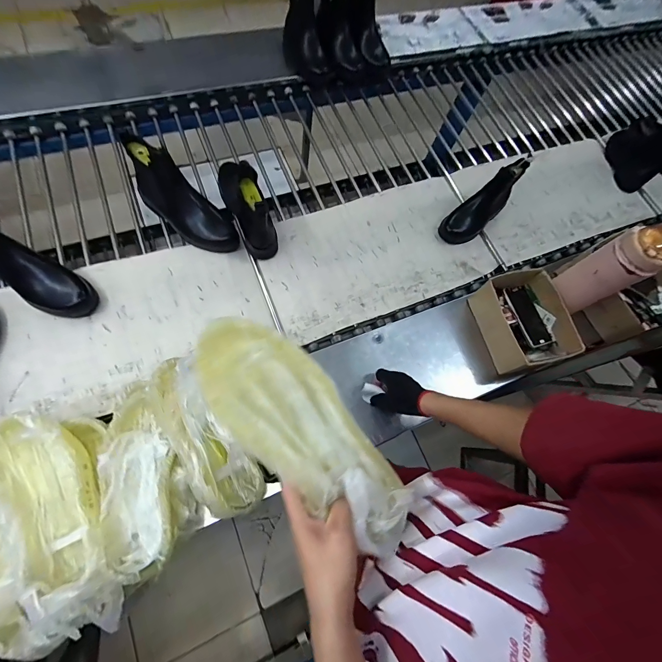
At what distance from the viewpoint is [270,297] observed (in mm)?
805

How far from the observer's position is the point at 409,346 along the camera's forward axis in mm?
766

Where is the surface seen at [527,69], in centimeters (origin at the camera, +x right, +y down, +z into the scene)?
(83.0, -110.2, 140.9)

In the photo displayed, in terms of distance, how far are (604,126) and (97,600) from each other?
6.438ft

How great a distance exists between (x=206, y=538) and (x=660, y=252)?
149.8 centimetres

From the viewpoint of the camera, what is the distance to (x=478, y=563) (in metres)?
0.28

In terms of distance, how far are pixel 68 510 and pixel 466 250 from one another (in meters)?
1.01

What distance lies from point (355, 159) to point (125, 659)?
188.9cm

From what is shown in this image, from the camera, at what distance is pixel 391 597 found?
33.7 cm

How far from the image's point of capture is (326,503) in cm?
36.1

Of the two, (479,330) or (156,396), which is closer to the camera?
(156,396)

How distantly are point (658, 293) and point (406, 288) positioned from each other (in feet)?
2.03

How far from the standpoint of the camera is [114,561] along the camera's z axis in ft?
1.57

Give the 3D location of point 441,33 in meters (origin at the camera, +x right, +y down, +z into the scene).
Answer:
(0.421, -1.133, 1.271)

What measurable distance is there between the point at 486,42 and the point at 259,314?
1440mm

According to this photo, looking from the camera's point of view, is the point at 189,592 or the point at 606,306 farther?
the point at 189,592

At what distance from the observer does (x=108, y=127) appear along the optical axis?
0.92 metres

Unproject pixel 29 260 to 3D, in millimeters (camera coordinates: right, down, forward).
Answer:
(-598, -139, 664)

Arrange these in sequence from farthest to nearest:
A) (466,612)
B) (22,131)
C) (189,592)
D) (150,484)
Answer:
(189,592)
(22,131)
(150,484)
(466,612)

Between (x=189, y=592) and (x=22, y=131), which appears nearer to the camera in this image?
(x=22, y=131)

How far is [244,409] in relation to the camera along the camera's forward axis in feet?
1.20

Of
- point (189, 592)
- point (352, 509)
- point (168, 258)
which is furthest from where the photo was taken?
point (189, 592)

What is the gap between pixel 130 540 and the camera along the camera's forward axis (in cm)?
50.1
